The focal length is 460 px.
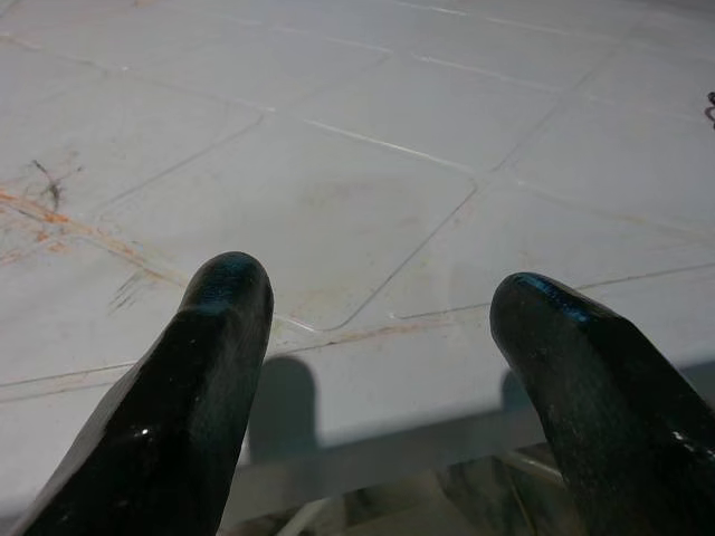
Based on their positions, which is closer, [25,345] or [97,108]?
[25,345]

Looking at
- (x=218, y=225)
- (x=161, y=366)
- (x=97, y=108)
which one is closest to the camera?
(x=161, y=366)

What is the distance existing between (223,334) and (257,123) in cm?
17.4

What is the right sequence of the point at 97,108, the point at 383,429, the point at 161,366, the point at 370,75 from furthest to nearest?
the point at 370,75 → the point at 97,108 → the point at 383,429 → the point at 161,366

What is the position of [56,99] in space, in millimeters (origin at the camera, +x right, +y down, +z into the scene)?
(-156, -88, 234)

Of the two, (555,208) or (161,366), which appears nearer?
(161,366)

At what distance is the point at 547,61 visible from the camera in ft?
0.97

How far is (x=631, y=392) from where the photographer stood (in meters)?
0.06

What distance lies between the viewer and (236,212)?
0.17 meters

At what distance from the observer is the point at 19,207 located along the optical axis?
17.1 centimetres

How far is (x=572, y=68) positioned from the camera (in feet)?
0.95

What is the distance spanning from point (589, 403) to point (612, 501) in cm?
1.4

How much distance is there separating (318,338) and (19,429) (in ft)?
0.25

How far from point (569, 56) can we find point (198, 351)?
330mm

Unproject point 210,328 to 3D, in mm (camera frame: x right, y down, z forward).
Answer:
(-23, 9, 72)

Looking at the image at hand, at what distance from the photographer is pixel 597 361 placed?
0.07 m

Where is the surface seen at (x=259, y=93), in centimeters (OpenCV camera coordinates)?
(-5.4, -9.6, 24.6)

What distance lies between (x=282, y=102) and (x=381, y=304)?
14.7cm

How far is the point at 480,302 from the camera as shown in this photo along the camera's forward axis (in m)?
0.14

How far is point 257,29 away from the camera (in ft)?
1.05

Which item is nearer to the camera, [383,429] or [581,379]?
[581,379]

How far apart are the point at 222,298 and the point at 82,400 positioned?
0.06 metres

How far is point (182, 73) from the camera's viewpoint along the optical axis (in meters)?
0.26
